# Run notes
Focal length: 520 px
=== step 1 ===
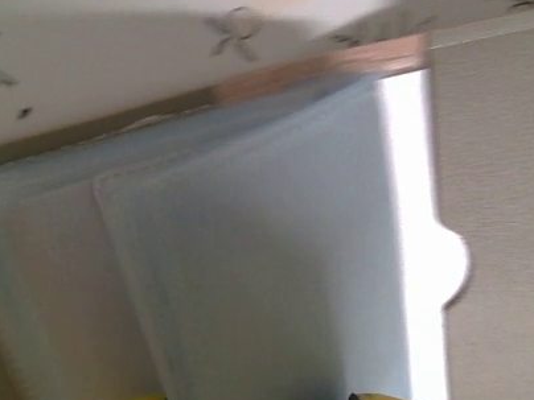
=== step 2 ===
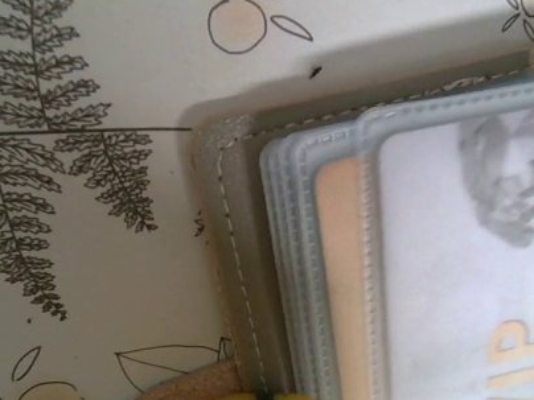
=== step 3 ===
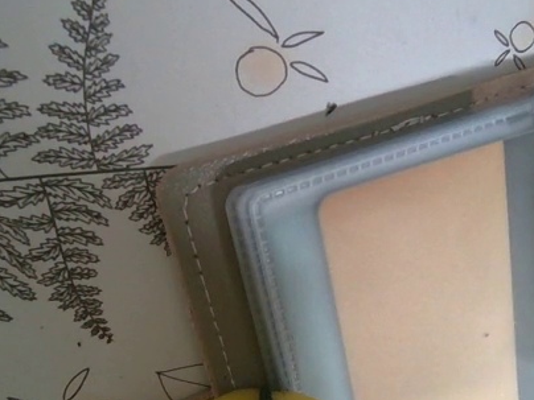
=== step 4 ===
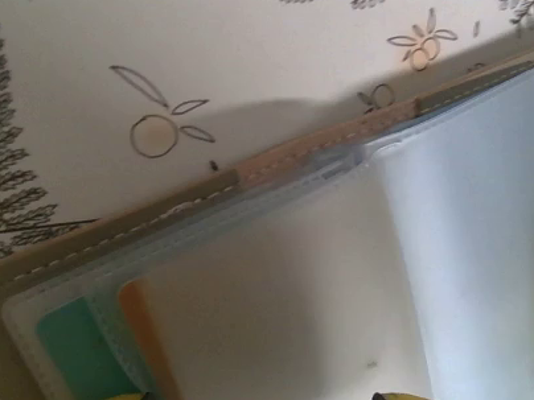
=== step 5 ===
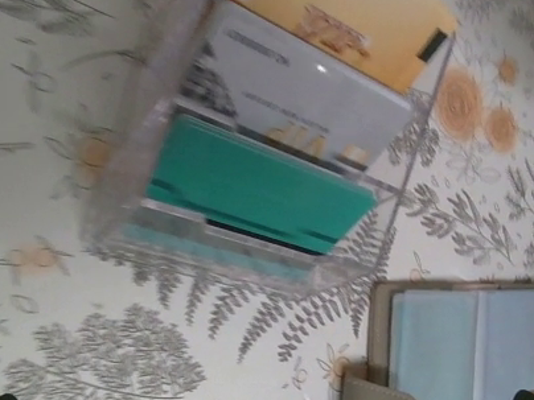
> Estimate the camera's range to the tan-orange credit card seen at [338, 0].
18.3 centimetres.
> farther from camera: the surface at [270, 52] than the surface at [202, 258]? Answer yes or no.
No.
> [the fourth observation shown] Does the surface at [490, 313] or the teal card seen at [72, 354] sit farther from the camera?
The surface at [490, 313].
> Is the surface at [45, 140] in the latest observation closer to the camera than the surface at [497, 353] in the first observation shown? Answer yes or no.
No.
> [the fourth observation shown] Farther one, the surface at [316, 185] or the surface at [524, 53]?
The surface at [524, 53].
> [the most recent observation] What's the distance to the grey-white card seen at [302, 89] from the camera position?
18.3 centimetres.
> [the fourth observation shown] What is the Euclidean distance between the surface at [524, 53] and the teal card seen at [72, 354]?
12.6 centimetres.
